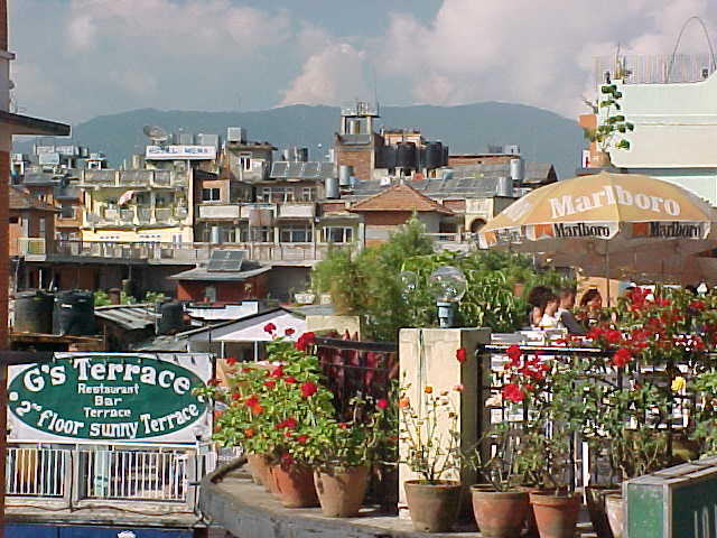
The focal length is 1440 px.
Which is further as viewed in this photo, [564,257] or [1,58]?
[564,257]

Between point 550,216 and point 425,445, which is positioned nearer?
point 425,445

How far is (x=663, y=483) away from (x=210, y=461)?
14.2 metres

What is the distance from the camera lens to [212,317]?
47.1m

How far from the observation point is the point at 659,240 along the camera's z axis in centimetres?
1434

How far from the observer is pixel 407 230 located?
4925cm

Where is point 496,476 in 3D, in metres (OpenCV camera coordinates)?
(0.88, 1.32, 9.20)

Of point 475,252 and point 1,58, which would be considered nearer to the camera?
point 1,58

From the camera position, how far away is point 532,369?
8.93 meters

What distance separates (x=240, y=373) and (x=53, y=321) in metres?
23.2

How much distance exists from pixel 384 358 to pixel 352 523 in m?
1.21

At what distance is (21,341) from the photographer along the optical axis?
25047mm

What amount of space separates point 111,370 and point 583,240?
316 inches

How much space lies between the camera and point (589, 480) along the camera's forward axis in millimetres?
9516

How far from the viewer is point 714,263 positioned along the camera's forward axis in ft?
55.0

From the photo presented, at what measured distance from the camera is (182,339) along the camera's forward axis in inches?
1204

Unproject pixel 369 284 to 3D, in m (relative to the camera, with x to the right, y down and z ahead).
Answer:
(0.11, 0.16, 15.41)

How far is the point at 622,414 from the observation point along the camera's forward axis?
8.89 m

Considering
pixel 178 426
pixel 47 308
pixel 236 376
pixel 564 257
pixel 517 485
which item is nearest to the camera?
pixel 517 485

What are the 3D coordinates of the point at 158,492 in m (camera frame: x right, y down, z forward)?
(-3.00, 3.36, 21.67)

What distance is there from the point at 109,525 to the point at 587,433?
553 inches

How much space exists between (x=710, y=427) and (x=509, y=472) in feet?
4.22

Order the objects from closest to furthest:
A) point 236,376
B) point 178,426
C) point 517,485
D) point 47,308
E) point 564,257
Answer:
point 517,485
point 236,376
point 564,257
point 178,426
point 47,308
